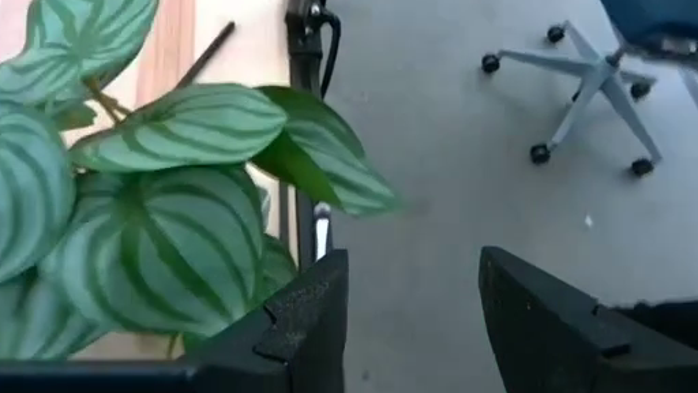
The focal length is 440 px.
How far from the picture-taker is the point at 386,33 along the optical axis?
67.25 inches

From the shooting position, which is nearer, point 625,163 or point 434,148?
point 434,148

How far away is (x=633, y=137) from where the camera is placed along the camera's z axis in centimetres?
169.8

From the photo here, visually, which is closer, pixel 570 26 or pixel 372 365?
pixel 372 365

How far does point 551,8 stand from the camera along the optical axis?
197.5 centimetres

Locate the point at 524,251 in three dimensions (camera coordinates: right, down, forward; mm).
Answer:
(555, 175, 1366)

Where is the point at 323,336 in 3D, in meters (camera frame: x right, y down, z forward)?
(-0.004, 0.025, 0.079)

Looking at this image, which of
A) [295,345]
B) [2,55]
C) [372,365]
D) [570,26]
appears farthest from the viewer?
[570,26]

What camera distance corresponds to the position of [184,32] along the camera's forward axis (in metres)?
0.33

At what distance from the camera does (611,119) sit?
1.72 meters

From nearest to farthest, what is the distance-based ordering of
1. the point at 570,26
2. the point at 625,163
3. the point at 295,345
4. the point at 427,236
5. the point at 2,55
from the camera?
1. the point at 295,345
2. the point at 2,55
3. the point at 427,236
4. the point at 625,163
5. the point at 570,26

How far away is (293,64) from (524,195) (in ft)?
4.32

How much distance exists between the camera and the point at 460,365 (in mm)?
1181

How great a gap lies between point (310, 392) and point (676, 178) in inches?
80.10

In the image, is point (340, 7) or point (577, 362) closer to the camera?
point (577, 362)

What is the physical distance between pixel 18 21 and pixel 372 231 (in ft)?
3.56

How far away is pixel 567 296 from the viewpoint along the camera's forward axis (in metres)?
0.08

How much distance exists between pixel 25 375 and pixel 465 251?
1.36 m

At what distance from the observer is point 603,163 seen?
160.7 cm

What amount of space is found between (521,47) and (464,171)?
729 millimetres

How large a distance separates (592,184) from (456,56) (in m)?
0.71

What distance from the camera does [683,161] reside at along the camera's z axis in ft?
5.55

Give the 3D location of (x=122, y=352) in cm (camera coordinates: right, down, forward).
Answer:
(-11.8, 8.2, 23.8)
